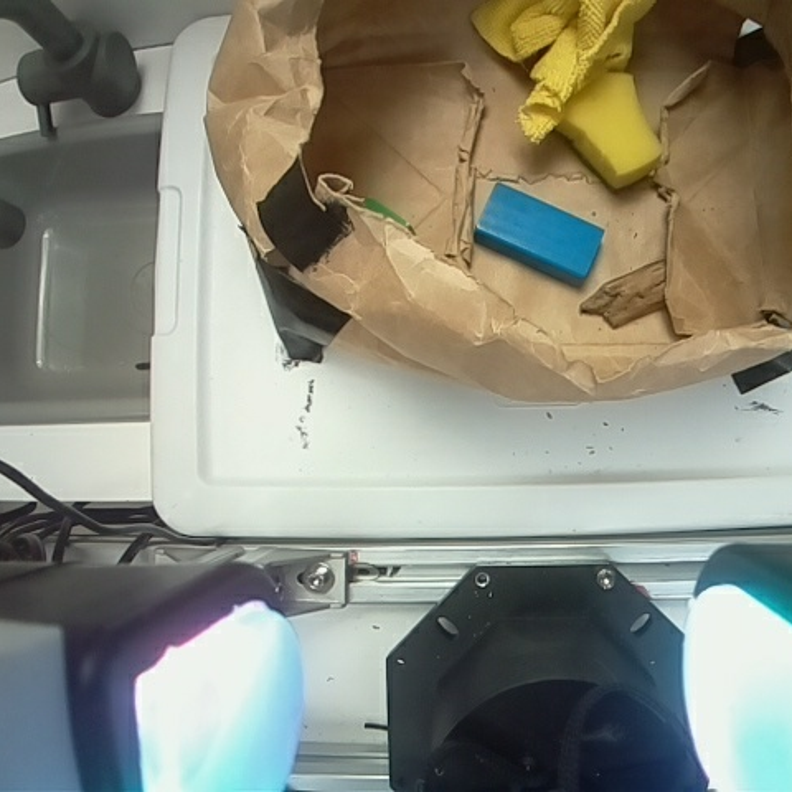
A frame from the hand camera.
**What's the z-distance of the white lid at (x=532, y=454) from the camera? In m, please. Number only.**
0.280

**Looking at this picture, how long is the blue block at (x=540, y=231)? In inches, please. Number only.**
2.4

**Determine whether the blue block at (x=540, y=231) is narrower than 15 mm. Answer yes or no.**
No

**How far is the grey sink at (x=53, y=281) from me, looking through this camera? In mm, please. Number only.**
388

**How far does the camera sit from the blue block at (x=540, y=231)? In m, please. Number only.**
0.270

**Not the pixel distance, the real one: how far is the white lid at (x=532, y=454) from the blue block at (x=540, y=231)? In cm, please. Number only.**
11.2

